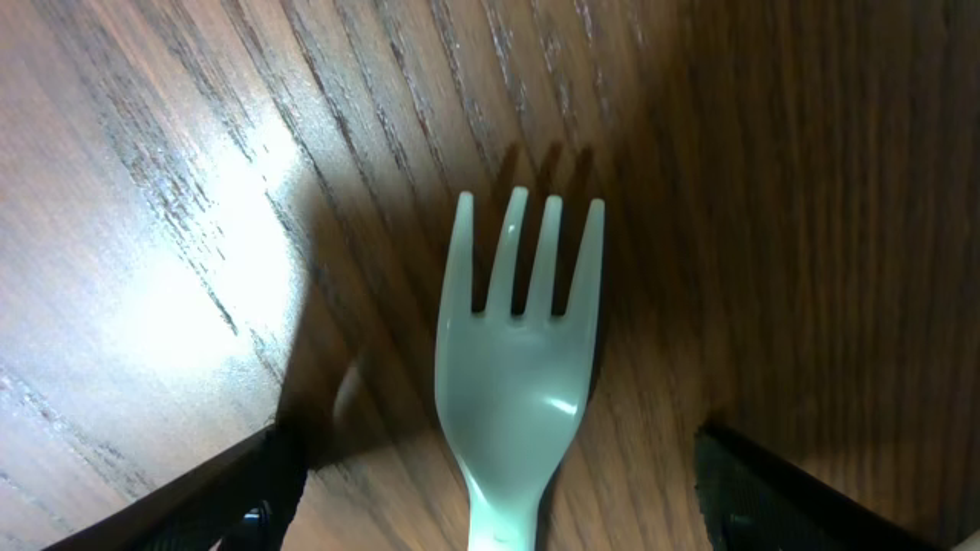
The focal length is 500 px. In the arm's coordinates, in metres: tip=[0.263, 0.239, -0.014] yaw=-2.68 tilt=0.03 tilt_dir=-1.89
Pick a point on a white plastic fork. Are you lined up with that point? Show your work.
White plastic fork: at (512, 360)
Where the gripper would land: (488, 452)
Gap right in the image ≈ 0.004 m
Gap up in the image ≈ 0.025 m
Image right, in the arm's axes = (cos(yaw), sin(yaw)) = (cos(-2.68), sin(-2.68)) = (-0.895, -0.445)
Image up, in the arm's axes = (-sin(yaw), cos(yaw)) = (0.445, -0.895)
Move = gap right · image right + gap up · image up = 0.004 · (-0.895, -0.445) + 0.025 · (0.445, -0.895) = (0.008, -0.024) m
Goal = tip + move = (0.263, 0.239) + (0.008, -0.024) = (0.271, 0.215) m
Length of the move = √(0.008² + (-0.024)²) = 0.025 m
Lined up (within 0.02 m)? 0.025 ≥ 0.02, so no
